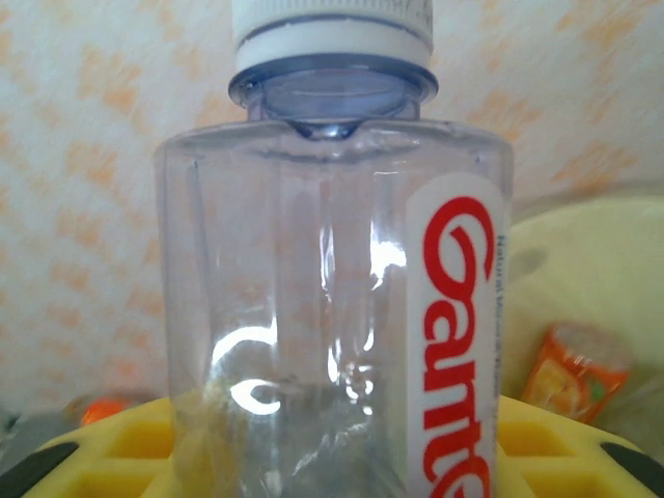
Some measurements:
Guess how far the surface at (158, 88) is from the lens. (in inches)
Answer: about 12.6 inches
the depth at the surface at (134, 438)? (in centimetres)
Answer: about 6.9 centimetres
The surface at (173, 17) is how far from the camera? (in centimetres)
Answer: about 28.5 centimetres
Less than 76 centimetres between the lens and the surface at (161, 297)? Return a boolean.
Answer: true
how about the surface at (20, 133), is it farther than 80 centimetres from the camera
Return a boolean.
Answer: false
